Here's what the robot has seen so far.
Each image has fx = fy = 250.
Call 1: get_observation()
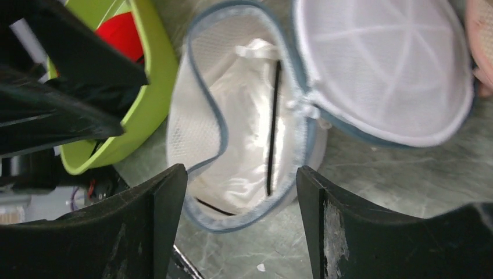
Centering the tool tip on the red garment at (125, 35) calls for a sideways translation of 20.6 centimetres left.
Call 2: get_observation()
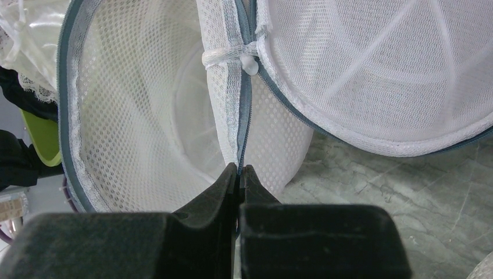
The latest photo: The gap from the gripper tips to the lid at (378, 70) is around 9.0 centimetres.
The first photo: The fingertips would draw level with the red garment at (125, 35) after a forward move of 32.0 centimetres.
